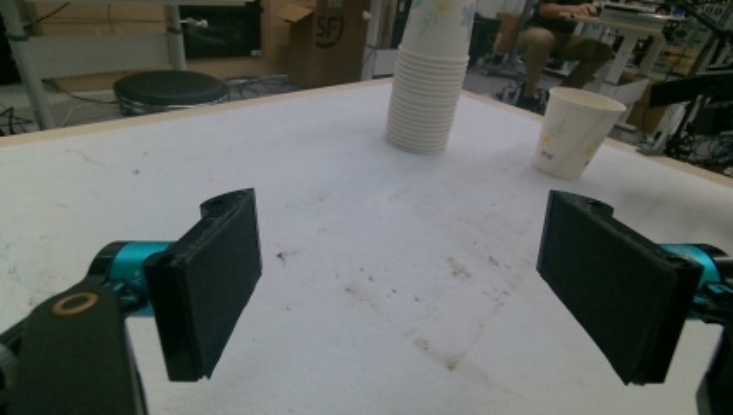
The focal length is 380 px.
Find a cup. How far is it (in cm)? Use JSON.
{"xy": [583, 113], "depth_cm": 36.2}
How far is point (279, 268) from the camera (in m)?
0.229
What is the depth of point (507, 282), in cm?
24.6
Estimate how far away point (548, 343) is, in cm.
20.8
